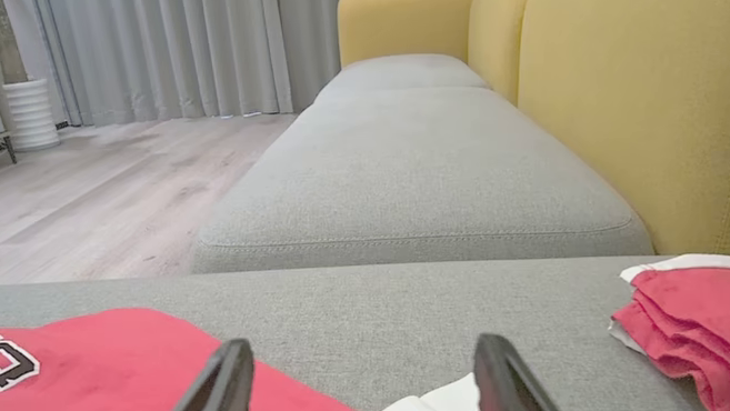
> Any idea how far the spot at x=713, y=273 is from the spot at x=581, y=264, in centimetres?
About 13.1 centimetres apart.
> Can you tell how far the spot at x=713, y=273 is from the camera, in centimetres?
Somewhere near 30.4 centimetres.
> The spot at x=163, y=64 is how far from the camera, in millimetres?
Looks like 3751 millimetres.
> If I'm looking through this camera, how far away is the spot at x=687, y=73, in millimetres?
Close to 619 millimetres.
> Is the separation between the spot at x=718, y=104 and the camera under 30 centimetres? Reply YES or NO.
NO.
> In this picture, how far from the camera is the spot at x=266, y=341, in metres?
I'd estimate 0.320 metres.
